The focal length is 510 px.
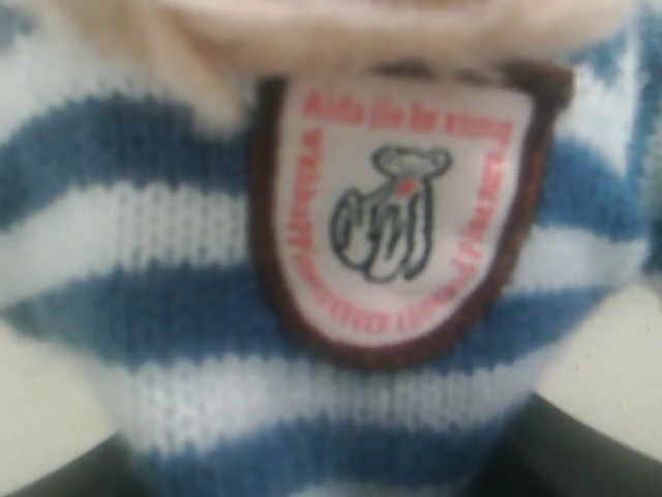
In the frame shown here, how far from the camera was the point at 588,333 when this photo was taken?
0.719ft

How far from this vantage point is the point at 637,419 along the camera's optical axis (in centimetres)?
22.6

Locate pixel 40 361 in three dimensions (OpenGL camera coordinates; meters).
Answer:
(-0.124, -0.058, -0.221)

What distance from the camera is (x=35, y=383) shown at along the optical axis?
0.224 metres

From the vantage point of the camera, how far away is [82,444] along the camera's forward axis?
228 millimetres

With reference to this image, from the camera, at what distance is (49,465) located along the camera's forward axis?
232 millimetres

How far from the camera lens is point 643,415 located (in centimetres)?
22.5

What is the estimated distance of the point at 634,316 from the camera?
0.708 ft

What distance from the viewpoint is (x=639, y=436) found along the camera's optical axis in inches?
8.97

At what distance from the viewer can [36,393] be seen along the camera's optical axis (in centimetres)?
22.5
